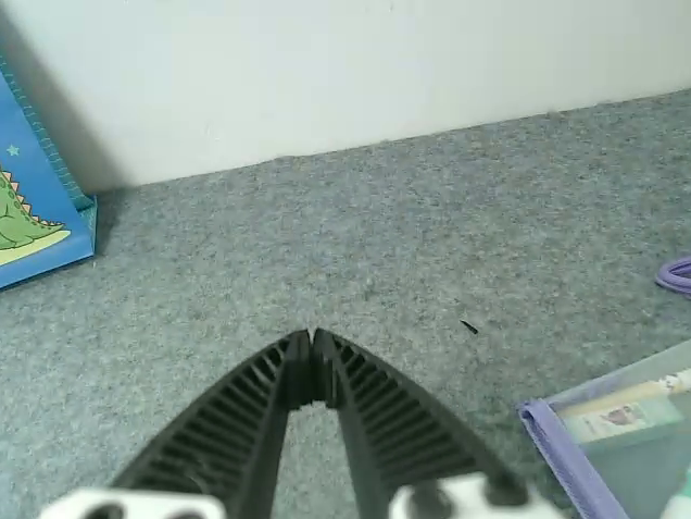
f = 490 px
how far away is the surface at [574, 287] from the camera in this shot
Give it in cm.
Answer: The depth is 36.0cm.
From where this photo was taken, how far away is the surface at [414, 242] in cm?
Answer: 42.1cm or so.
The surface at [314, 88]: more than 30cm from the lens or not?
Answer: yes
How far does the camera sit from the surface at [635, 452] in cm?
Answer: Depth: 26.6cm.
